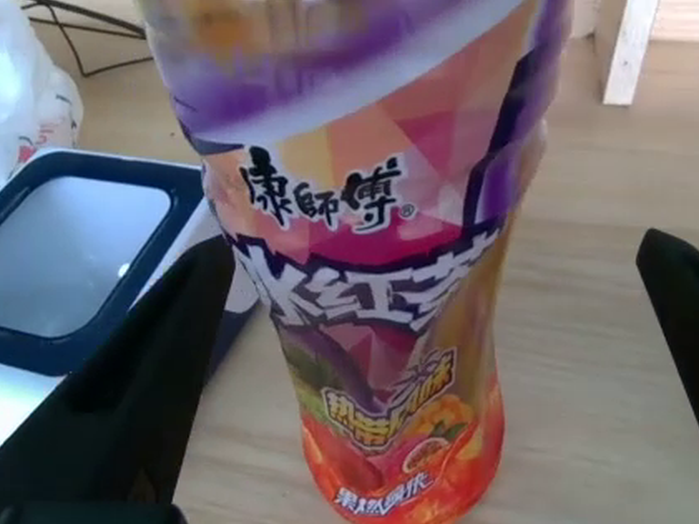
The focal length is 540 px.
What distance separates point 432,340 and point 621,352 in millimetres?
142

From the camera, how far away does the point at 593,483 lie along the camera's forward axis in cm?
17.5

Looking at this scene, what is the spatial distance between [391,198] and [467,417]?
0.085m

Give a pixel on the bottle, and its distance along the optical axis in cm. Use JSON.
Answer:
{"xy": [367, 305], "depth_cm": 8.9}

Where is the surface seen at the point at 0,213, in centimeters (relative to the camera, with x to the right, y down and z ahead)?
(-13.4, -1.9, 22.1)

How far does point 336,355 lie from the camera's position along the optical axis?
0.340 feet

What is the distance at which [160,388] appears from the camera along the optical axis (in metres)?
0.086

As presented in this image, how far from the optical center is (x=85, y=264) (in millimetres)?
197

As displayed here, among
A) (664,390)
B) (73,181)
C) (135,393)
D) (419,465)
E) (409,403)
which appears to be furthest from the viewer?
(73,181)

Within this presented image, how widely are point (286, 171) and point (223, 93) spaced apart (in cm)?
1.2

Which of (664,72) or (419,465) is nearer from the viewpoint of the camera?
(419,465)

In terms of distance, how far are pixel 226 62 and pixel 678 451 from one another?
0.194 meters

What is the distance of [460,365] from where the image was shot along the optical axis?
120 mm

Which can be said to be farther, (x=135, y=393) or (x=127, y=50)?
(x=127, y=50)

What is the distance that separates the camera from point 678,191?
264mm

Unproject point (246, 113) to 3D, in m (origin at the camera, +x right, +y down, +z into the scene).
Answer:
(-0.012, -0.017, 0.065)

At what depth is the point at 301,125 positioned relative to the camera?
0.210 ft

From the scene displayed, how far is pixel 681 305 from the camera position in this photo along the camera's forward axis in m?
0.100
